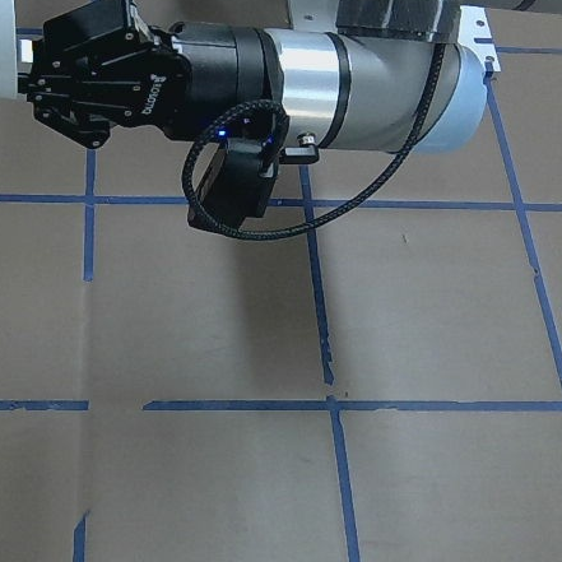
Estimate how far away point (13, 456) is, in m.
0.823
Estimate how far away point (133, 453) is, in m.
0.831
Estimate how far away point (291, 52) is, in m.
0.548
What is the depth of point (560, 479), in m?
0.836
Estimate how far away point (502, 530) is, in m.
0.810
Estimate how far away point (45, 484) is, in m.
0.813
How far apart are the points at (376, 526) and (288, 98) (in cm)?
44.1
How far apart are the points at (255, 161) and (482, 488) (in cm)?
48.7
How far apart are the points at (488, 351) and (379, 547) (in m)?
0.240
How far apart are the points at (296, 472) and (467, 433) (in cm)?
17.5
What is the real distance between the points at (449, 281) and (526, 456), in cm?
19.7
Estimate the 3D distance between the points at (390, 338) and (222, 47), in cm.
46.2
